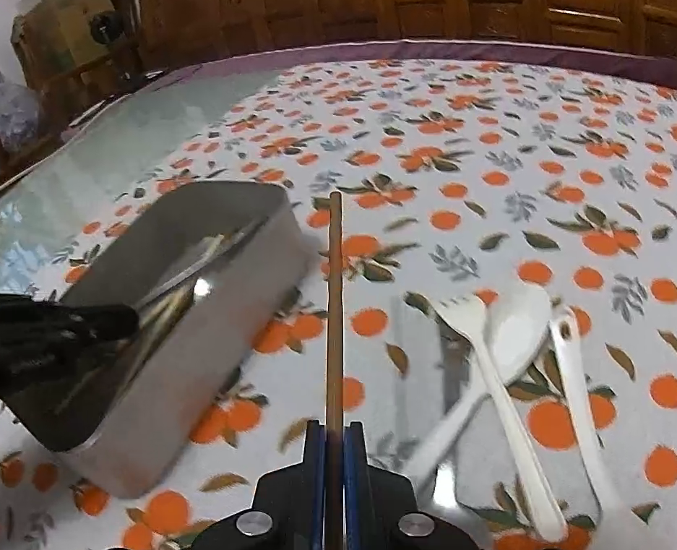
Determine the distance from the spot at (77,58) to the spot at (641,317). Report lengths in centimeters. Roughly is fine. Don't use digits. Two hundred eleven centimetres.
Could you estimate how far the spot at (462,160) is from the camera (centimeters)? Roughly is fine. Don't use digits. Thirty-seven centimetres.
Estimate the distance from the camera to the spot at (641,317). Report lengths in centimeters. Roughly is fine. Don't use digits. Twenty-one centimetres.
